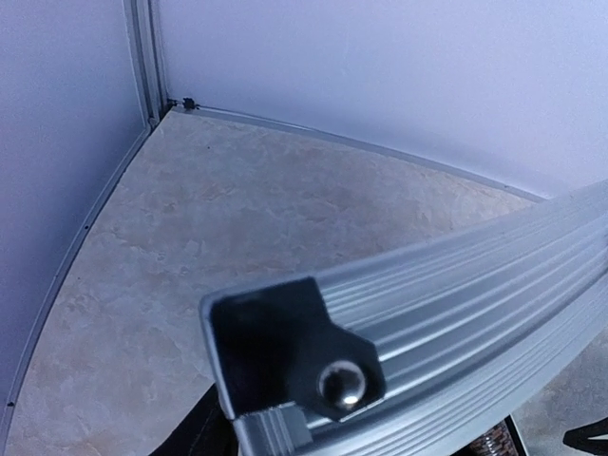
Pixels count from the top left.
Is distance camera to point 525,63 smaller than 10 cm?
No.
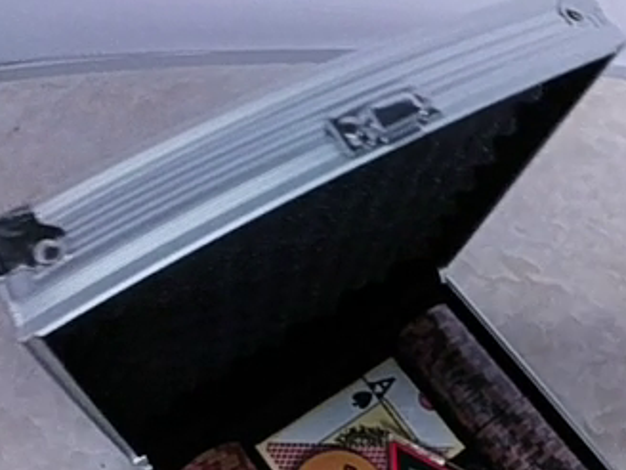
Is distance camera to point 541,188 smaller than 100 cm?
Yes.
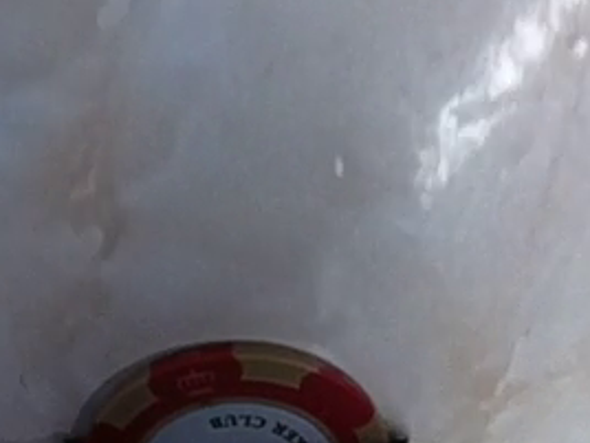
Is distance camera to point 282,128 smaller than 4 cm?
No.
